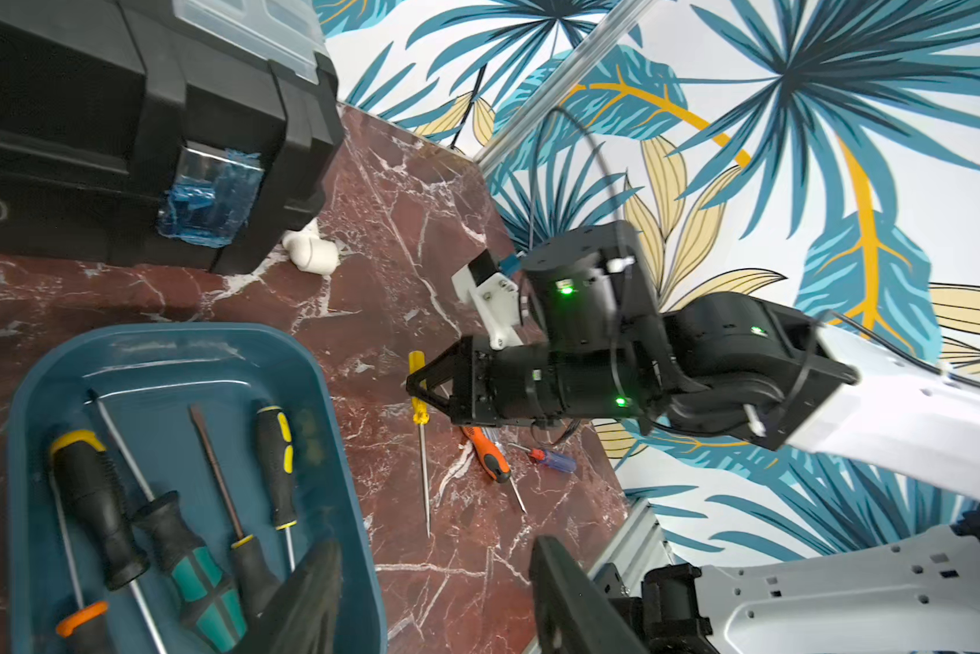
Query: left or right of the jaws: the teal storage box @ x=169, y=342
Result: Left.
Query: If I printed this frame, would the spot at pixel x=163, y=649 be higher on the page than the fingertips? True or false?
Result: False.
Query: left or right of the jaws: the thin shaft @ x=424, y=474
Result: Left.
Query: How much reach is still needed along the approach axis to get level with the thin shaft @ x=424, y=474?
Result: 9 in.
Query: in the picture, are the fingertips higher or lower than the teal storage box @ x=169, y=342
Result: Lower.
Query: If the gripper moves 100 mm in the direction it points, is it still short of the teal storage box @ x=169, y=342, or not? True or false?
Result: True.
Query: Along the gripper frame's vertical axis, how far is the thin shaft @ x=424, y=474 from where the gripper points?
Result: 9 in down.
